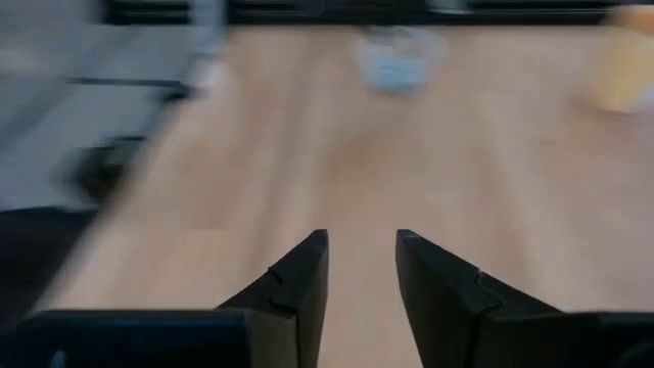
depth to the surface at (291, 137): 16 in
the surface at (602, 242) camera range: 12 in
the surface at (189, 74) or the surface at (465, 295) farther away: the surface at (189, 74)
greater camera distance (the surface at (477, 346), the surface at (81, 42)): the surface at (81, 42)
